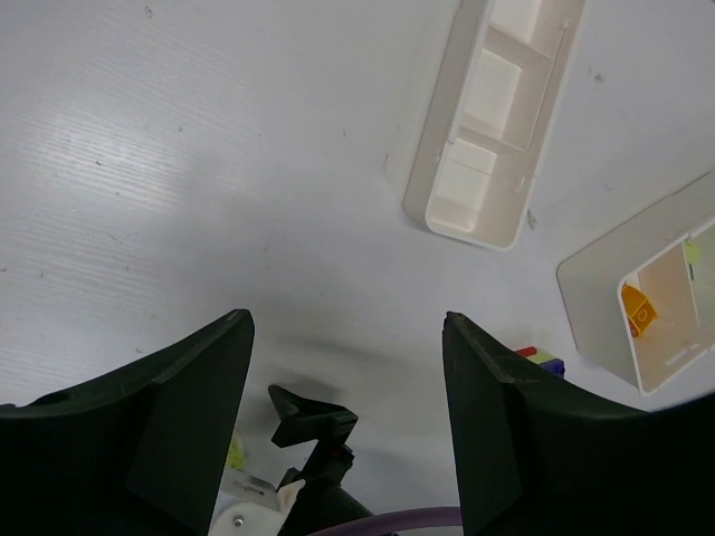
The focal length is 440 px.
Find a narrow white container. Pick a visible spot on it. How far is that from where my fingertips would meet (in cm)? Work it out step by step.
Where the fingertips would meet: pixel (339, 321), depth: about 14.9 cm
Narrow white container: pixel (509, 47), depth: about 39.7 cm
Forward = object depth - fingertip depth = 39.7 - 14.9 = 24.8 cm
Right of the fingertips: about 14.5 cm
Down from the fingertips: about -22.2 cm
Distance = sqrt(forward^2 + right^2 + down^2) = sqrt(24.8^2 + 14.5^2 + (-22.2)^2) = 36.3 cm
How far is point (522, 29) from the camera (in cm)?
42.0
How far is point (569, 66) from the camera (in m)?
0.378
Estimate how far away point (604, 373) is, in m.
0.553
